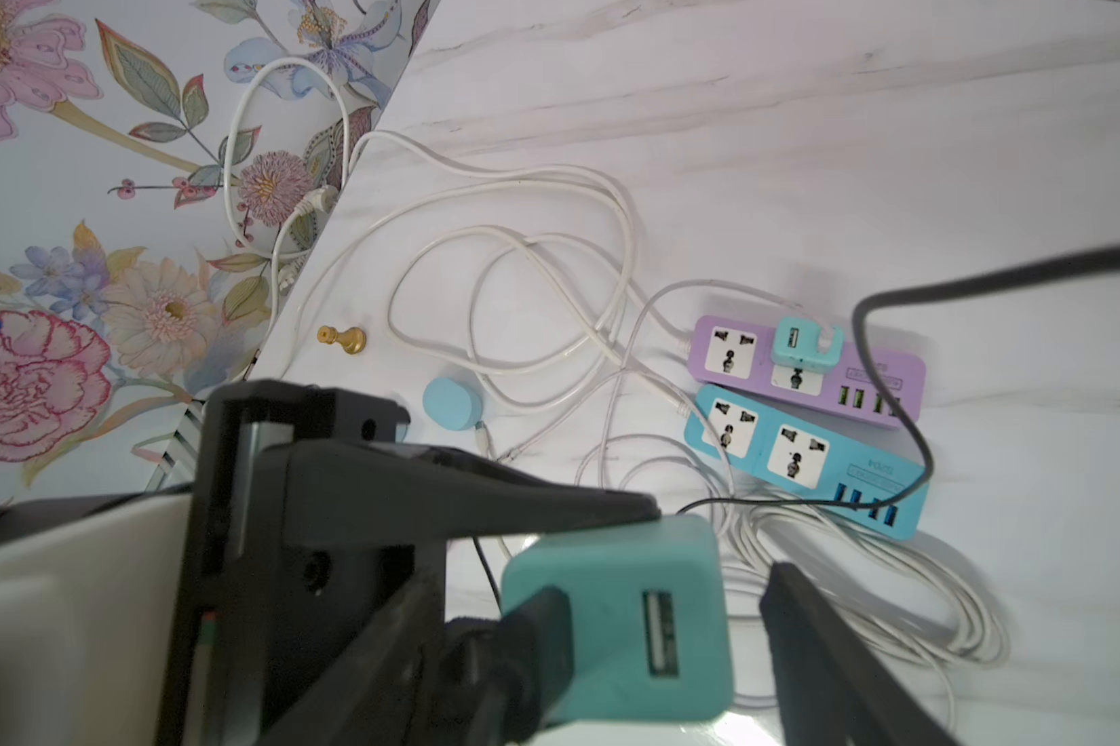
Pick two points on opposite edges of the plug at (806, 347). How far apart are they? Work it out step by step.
Physical size ≈ 3.1 cm
Edges: (802, 369), (812, 321)
Size in the image = √((812 - 802)² + (369 - 321)²) = 49 px
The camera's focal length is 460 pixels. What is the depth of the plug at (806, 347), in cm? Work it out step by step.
Depth = focal length × physical size / size in the image = 460 × 3.1 / 49 = 29.1 cm
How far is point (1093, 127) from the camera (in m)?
0.33
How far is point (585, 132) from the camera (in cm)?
47.0
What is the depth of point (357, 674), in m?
0.07
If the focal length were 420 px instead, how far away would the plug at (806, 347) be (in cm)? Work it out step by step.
Depth = focal length × physical size / size in the image = 420 × 3.1 / 49 = 26.6 cm
